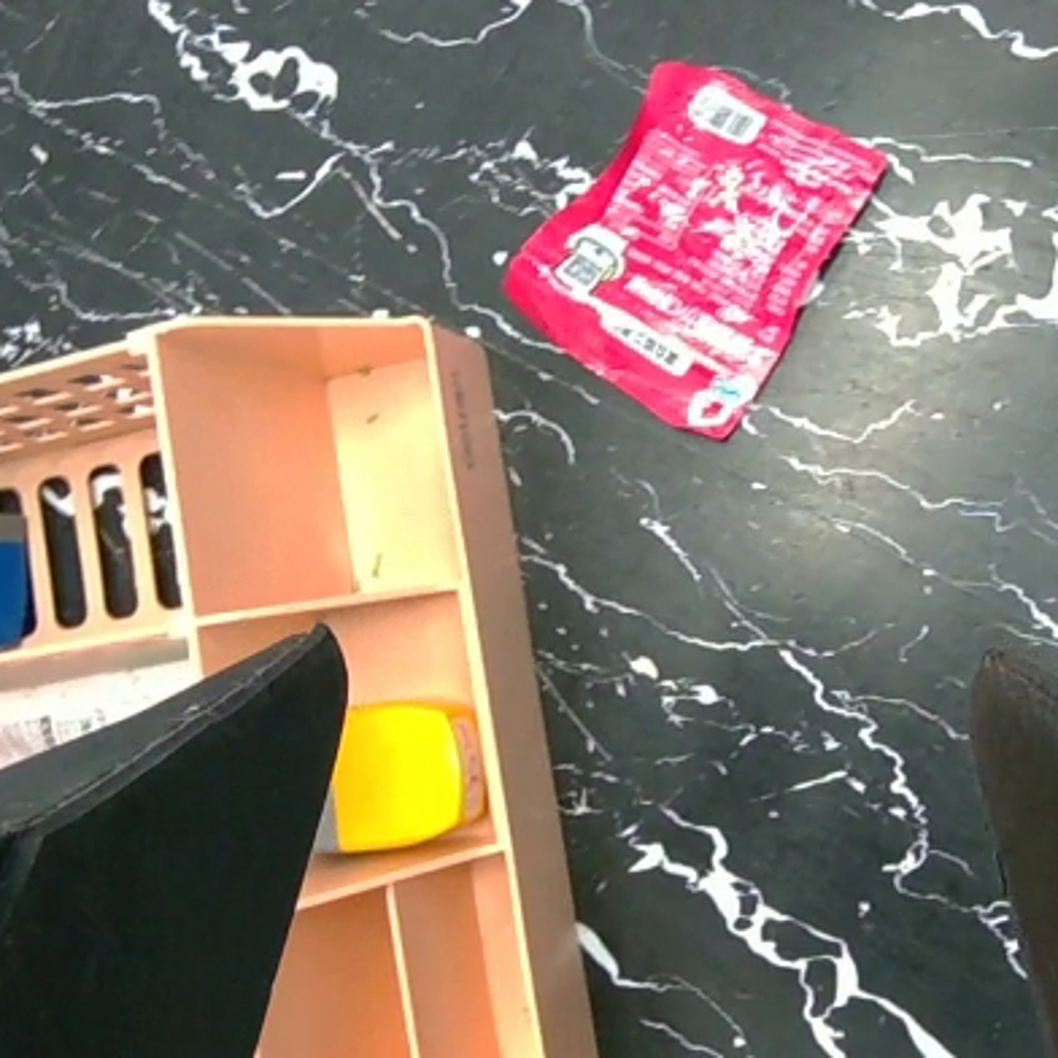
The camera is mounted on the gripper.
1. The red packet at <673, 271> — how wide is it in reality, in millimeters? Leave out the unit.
77
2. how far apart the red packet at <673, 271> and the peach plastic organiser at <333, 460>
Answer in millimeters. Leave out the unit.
135
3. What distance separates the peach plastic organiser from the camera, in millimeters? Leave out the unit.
369
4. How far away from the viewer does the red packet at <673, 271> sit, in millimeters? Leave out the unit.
337
